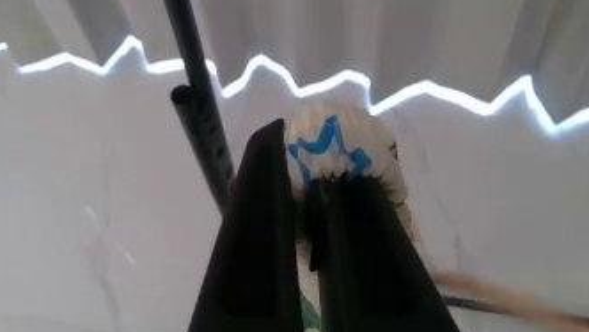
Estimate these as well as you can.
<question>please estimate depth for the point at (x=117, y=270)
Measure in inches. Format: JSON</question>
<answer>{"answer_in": 48.5}</answer>
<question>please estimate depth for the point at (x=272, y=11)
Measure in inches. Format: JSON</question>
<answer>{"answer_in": 52.2}</answer>
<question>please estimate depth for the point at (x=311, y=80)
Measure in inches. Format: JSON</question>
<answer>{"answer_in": 56.8}</answer>
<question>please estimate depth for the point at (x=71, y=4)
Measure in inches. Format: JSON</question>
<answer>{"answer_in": 50.7}</answer>
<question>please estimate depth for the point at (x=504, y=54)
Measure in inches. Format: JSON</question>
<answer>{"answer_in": 48.9}</answer>
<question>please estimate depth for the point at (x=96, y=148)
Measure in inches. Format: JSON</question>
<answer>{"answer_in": 53.3}</answer>
